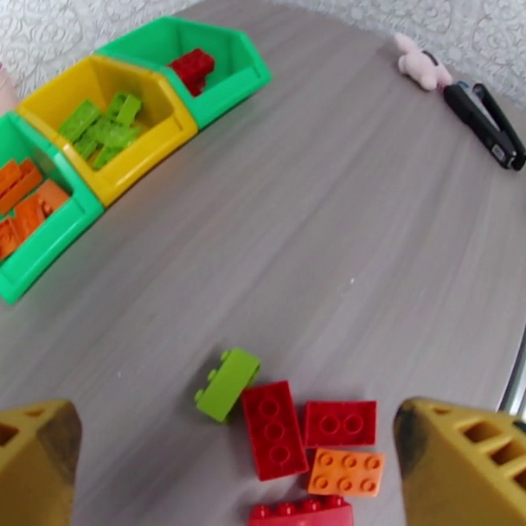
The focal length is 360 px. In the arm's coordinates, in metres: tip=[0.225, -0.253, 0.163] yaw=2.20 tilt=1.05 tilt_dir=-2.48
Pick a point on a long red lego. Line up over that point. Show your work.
Long red lego: pixel (279, 452)
Where the gripper would land: (246, 445)
Gap right in the image ≈ 0.020 m
Gap up in the image ≈ -0.006 m
Image right, in the arm's axes = (cos(yaw), sin(yaw)) = (cos(2.20), sin(2.20)) = (-0.589, 0.808)
Image up, in the arm's axes = (-sin(yaw), cos(yaw)) = (-0.808, -0.589)
Move = gap right × image right + gap up × image up = 0.020 × (-0.589, 0.808) + (-0.006) × (-0.808, -0.589) = (-0.007, 0.020) m
Target = tip + move = (0.225, -0.253) + (-0.007, 0.020) = (0.218, -0.233) m
Distance to move = √((-0.007)² + 0.020²) = 0.021 m
Lined up to begin with (within 0.02 m)? 0.021 ≥ 0.02, so no
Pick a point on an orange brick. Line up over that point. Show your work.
Orange brick: pixel (9, 174)
Where the gripper would land: (246, 445)
Gap right in the image ≈ -0.246 m
Gap up in the image ≈ 0.240 m
Image right, in the arm's axes = (cos(yaw), sin(yaw)) = (cos(2.20), sin(2.20)) = (-0.589, 0.808)
Image up, in the arm's axes = (-sin(yaw), cos(yaw)) = (-0.808, -0.589)
Move = gap right × image right + gap up × image up = -0.246 × (-0.589, 0.808) + 0.240 × (-0.808, -0.589) = (-0.049, -0.340) m
Target = tip + move = (0.225, -0.253) + (-0.049, -0.340) = (0.176, -0.593) m
Distance to move = √((-0.049)² + (-0.340)²) = 0.344 m
Lined up to begin with (within 0.02 m)? 0.344 ≥ 0.02, so no
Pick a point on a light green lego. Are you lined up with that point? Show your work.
Light green lego: pixel (238, 371)
Where the gripper would land: (246, 445)
Gap right in the image ≈ -0.004 m
Gap up in the image ≈ 0.047 m
Image right, in the arm's axes = (cos(yaw), sin(yaw)) = (cos(2.20), sin(2.20)) = (-0.589, 0.808)
Image up, in the arm's axes = (-sin(yaw), cos(yaw)) = (-0.808, -0.589)
Move = gap right × image right + gap up × image up = -0.004 × (-0.589, 0.808) + 0.047 × (-0.808, -0.589) = (-0.036, -0.031) m
Target = tip + move = (0.225, -0.253) + (-0.036, -0.031) = (0.189, -0.284) m
Distance to move = √((-0.036)² + (-0.031)²) = 0.048 m
Lined up (within 0.02 m)? 0.048 ≥ 0.02, so no
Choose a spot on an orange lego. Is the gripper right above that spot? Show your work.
Orange lego: pixel (346, 473)
Where the gripper would land: (246, 445)
Gap right in the image ≈ 0.064 m
Gap up in the image ≈ -0.026 m
Image right, in the arm's axes = (cos(yaw), sin(yaw)) = (cos(2.20), sin(2.20)) = (-0.589, 0.808)
Image up, in the arm's axes = (-sin(yaw), cos(yaw)) = (-0.808, -0.589)
Move = gap right × image right + gap up × image up = 0.064 × (-0.589, 0.808) + (-0.026) × (-0.808, -0.589) = (-0.017, 0.067) m
Target = tip + move = (0.225, -0.253) + (-0.017, 0.067) = (0.208, -0.186) m
Distance to move = √((-0.017)² + 0.067²) = 0.069 m
Lined up (within 0.02 m)? 0.069 ≥ 0.02, so no
